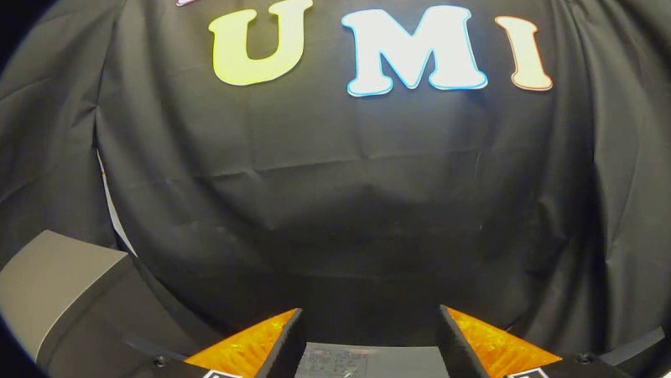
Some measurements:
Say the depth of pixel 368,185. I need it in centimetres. 69.1 cm
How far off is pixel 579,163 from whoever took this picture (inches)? 21.3 in
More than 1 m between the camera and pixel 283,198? nope
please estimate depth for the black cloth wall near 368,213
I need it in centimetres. 70.9 cm
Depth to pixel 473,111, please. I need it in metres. 0.613 m
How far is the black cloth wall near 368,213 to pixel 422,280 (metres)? 0.300 m
